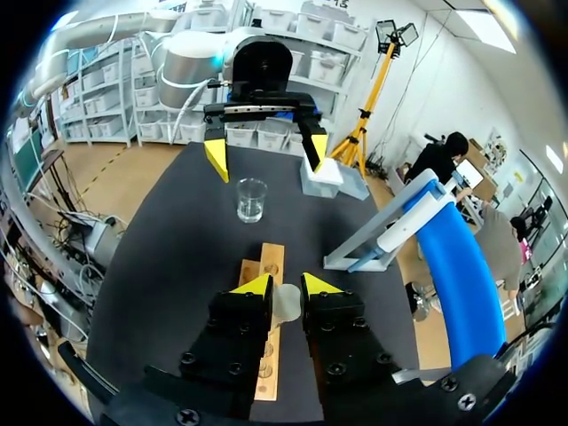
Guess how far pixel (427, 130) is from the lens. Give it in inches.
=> 79.9
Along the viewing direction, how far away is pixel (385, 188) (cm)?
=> 226.5
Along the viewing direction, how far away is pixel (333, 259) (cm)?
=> 36.4
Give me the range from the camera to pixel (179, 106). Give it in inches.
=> 11.5
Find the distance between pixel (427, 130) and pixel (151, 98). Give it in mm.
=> 3618
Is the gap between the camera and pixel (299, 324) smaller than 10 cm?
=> no
